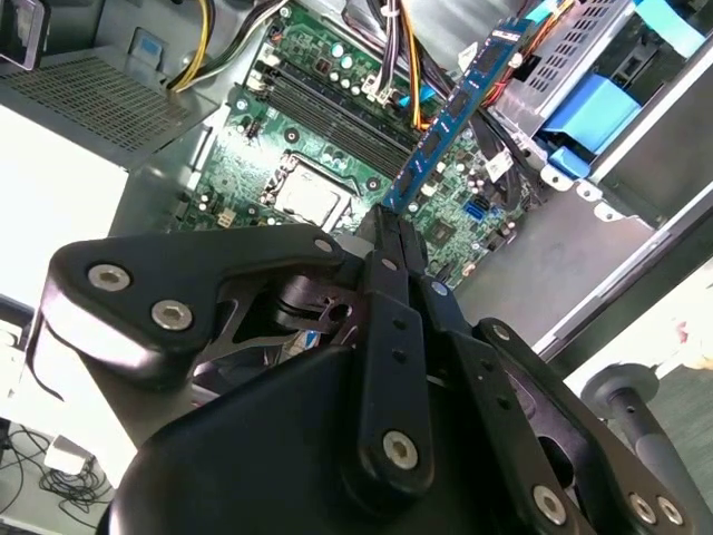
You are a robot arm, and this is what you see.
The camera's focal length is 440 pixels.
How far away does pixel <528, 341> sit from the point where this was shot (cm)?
29.6 cm
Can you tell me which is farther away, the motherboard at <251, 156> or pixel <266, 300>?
the motherboard at <251, 156>
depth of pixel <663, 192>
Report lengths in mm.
249 mm
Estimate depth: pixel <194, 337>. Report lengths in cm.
6.9 cm
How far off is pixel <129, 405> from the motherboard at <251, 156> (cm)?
31.2 cm
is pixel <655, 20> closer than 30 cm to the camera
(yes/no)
yes
